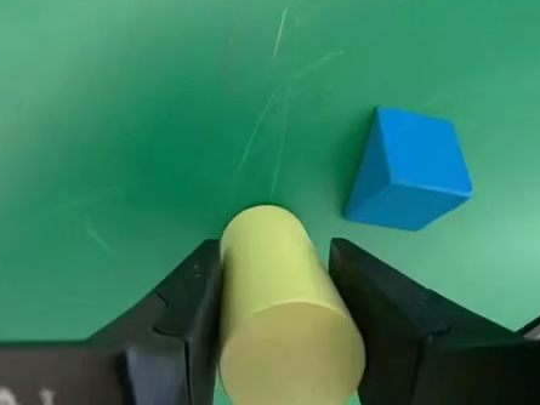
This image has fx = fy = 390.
(1) Answer true or false: the pale yellow cylinder block at (x=288, y=320) is to the right of the blue block at (x=408, y=170).
Solution: false
(2) Which of the blue block at (x=408, y=170) or the pale yellow cylinder block at (x=288, y=320) could the wrist camera touch with a shorter straight move?
Solution: the pale yellow cylinder block
(3) Which thirds line could the blue block at (x=408, y=170) reach without crossing the centre of the frame: left or right?
Solution: right
(4) If this photo were flipped upside down, would the pale yellow cylinder block at (x=288, y=320) appear below the blue block at (x=408, y=170)?
Solution: no
